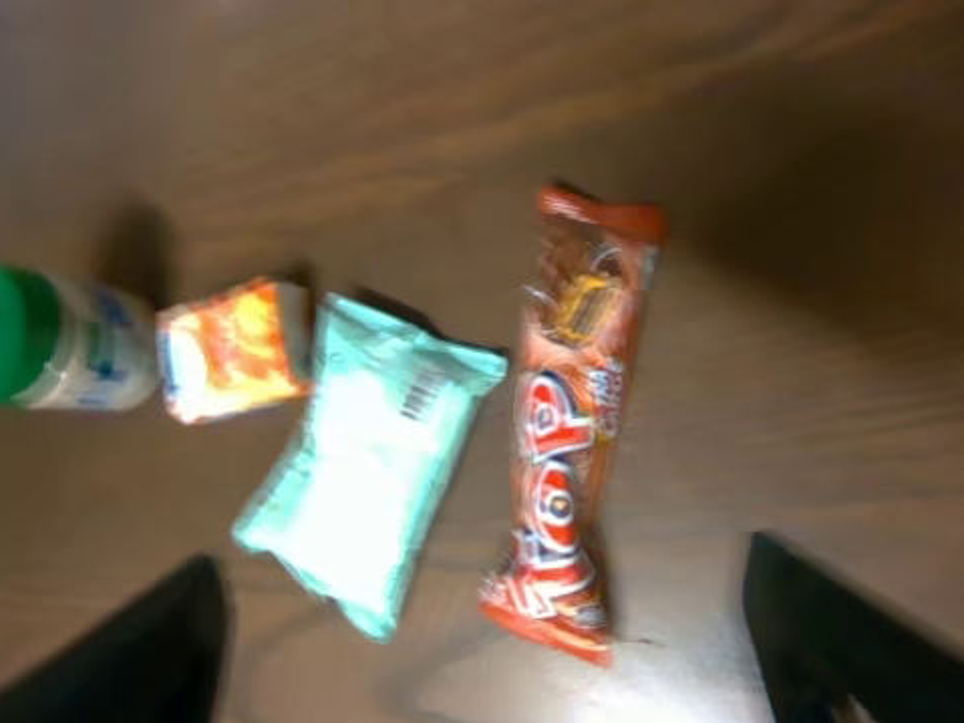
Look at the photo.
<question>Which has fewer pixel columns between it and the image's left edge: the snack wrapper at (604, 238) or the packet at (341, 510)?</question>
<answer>the packet</answer>
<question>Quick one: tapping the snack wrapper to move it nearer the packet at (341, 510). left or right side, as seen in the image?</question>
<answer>right</answer>
